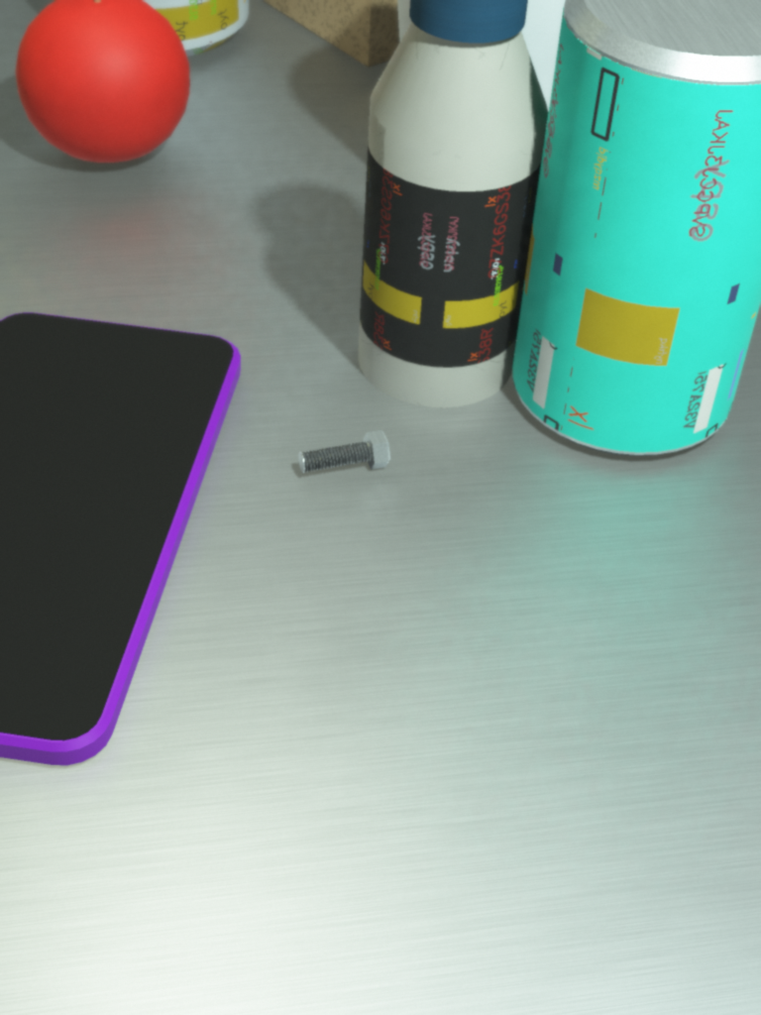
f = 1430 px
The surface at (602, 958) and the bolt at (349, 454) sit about 15.8cm from each other.
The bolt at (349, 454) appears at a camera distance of 39.8cm.
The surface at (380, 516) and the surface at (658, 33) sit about 14.2cm from each other.
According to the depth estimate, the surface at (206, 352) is 42.5cm from the camera.
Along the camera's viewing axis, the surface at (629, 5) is 34.8cm out.
